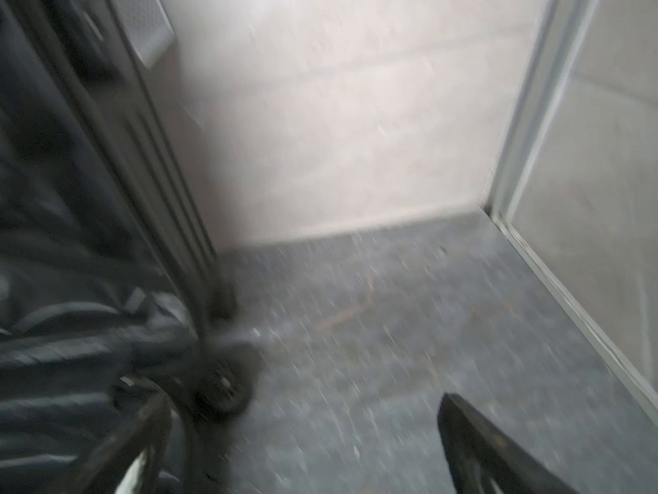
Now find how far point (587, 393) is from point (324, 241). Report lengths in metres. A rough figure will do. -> 0.35 metres
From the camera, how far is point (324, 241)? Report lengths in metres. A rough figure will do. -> 0.47 metres
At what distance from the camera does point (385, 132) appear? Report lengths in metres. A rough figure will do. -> 0.41 metres
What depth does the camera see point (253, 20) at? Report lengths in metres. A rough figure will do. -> 0.31 metres
